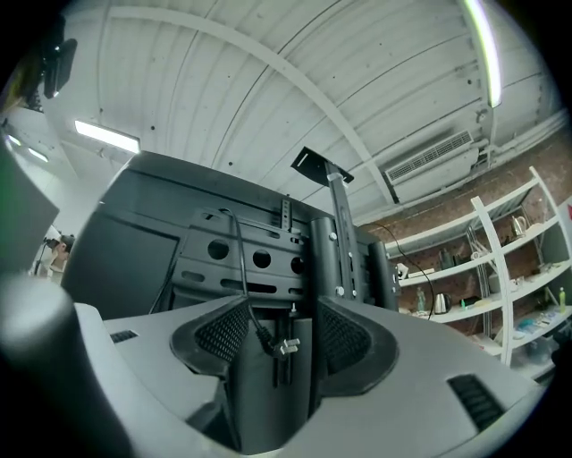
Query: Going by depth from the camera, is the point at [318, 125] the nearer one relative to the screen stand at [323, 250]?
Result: No.
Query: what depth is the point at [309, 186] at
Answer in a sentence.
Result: The distance from the camera to the point at [309, 186] comes out to 79.9 inches.
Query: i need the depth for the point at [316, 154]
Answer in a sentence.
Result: The camera is separated from the point at [316, 154] by 17.9 inches.
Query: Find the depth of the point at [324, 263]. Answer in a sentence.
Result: From the viewpoint of this photo, the point at [324, 263] is 8.4 inches away.
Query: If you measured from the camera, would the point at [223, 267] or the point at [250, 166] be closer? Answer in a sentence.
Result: Comparing the point at [223, 267] with the point at [250, 166], the nearer to the camera is the point at [223, 267].
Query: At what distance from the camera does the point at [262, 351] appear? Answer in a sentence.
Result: The point at [262, 351] lies at roughly 7.4 inches from the camera.
